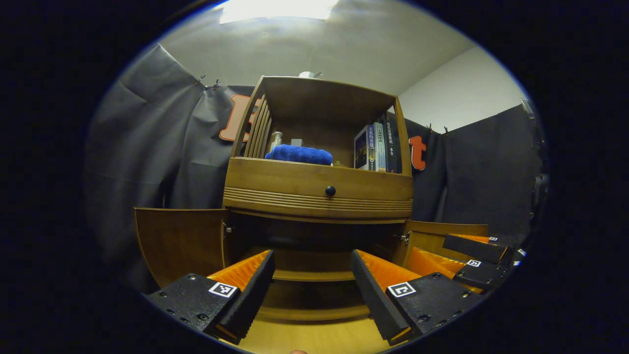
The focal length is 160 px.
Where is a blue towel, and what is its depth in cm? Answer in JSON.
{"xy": [300, 154], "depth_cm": 41.5}
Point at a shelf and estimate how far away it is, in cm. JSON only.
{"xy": [312, 275], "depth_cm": 37.7}
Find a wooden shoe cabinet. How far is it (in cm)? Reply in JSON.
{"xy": [317, 189], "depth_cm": 37.1}
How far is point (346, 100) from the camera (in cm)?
58.6
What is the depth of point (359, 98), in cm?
55.3
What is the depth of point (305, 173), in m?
0.37
